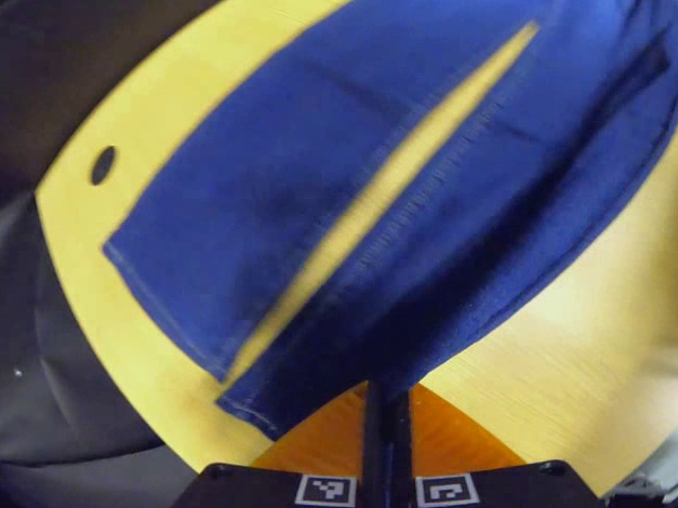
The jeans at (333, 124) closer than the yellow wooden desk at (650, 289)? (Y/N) N
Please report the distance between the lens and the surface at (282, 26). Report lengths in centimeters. ~31 cm
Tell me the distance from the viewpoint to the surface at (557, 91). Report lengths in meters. ~0.21 m
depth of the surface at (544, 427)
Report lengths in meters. ~0.18 m
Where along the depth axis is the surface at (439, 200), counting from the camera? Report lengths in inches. ~9 in
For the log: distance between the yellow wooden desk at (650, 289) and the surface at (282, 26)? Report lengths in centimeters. ~46 cm
